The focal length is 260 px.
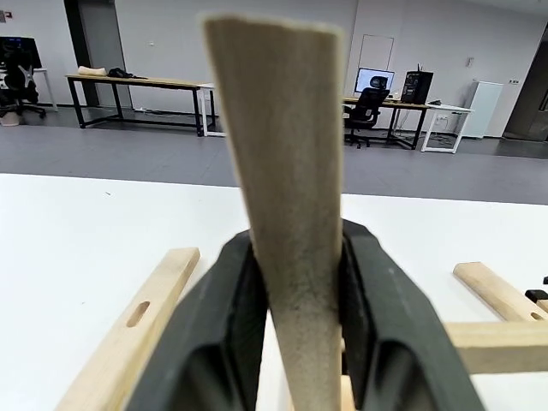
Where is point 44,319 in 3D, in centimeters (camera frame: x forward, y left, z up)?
(24.5, 22.9, -9.6)

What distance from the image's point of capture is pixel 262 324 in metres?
0.076

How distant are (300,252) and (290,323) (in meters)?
0.026

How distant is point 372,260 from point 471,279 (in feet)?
1.141

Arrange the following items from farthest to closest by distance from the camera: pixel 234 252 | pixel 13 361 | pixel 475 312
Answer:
pixel 475 312 > pixel 13 361 > pixel 234 252

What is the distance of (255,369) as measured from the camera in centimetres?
6.9

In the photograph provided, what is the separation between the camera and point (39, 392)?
0.191 meters

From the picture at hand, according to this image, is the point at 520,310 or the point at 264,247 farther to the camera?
the point at 520,310

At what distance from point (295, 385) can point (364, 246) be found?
0.198 ft

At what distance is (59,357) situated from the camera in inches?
8.48

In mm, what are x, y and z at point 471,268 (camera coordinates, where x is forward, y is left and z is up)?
(342, -245, -65)

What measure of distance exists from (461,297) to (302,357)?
31.9 centimetres

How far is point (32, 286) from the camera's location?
27.8cm

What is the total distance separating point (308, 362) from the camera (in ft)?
0.282

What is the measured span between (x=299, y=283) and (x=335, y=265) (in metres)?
0.011

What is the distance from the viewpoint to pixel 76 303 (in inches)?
10.42

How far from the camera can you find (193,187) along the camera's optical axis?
512mm

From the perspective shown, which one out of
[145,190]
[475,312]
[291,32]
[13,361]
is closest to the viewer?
[291,32]

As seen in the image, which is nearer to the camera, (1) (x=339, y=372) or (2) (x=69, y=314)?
(1) (x=339, y=372)

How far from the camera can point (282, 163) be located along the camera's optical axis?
0.193ft

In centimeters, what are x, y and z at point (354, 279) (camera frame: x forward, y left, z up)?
(6.2, -1.7, -1.5)
